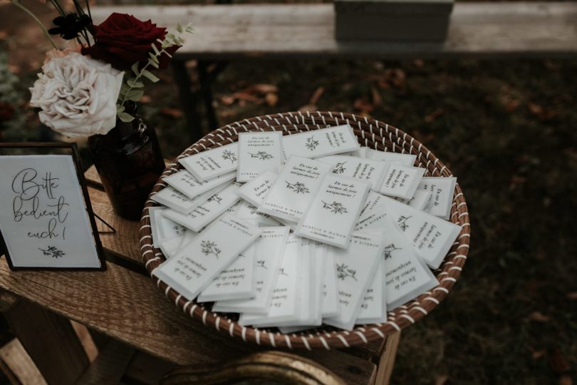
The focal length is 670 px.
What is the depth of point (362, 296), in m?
0.723
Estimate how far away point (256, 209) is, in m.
0.825
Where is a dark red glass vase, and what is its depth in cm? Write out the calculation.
Position in the image: (128, 163)
Edges: (128, 106), (128, 219)
Span in the image = 219 - 106 = 113 px
Real span ≈ 14.0 cm
Distance = focal length * real span / span in the image = 670 * 14.0 / 113 = 83.0 cm
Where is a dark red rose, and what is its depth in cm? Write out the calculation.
Position in the image: (126, 41)
Edges: (82, 48), (179, 45)
Span in the image = sqrt((179 - 82)^2 + (48 - 45)^2) = 97 px
Real span ≈ 10.5 cm
Distance = focal length * real span / span in the image = 670 * 10.5 / 97 = 72.5 cm
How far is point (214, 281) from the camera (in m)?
0.734
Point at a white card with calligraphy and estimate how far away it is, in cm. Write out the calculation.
Position in the image: (206, 255)
Edges: (167, 284), (249, 224)
Span in the image = sqrt((249 - 167)^2 + (284 - 224)^2) = 102 px
Real span ≈ 11.4 cm
Distance = focal length * real span / span in the image = 670 * 11.4 / 102 = 74.9 cm
